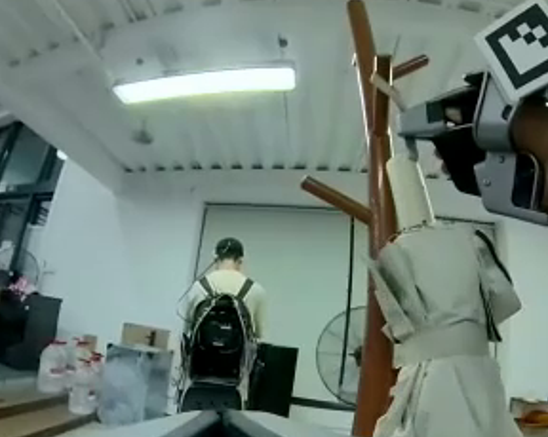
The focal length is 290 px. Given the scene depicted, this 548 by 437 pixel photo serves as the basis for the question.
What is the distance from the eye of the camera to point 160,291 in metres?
3.445

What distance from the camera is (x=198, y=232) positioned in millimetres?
3732

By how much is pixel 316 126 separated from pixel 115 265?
3123mm

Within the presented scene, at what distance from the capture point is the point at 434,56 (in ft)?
6.703

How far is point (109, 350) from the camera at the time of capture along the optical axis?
252.7 cm

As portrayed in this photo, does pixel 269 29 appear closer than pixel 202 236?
Yes

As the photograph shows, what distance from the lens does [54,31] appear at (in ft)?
5.751

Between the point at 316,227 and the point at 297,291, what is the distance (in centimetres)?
88.2

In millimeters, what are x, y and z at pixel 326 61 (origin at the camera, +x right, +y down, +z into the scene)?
(435, -1248, 2240)

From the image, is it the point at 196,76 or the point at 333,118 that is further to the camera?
the point at 333,118

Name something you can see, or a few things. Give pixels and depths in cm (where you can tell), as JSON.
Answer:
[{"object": "rack", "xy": [379, 171], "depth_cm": 38.1}, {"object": "grey dress", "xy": [440, 331]}]

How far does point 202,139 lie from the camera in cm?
331.4

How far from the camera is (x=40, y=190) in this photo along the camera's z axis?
12.023 ft

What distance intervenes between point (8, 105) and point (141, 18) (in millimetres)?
1651

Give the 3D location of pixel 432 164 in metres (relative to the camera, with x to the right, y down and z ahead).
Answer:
(1.925, -0.694, 3.420)

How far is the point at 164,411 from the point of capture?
255.9 centimetres

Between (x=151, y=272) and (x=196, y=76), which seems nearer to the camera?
(x=196, y=76)

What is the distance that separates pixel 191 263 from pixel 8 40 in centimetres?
309.7
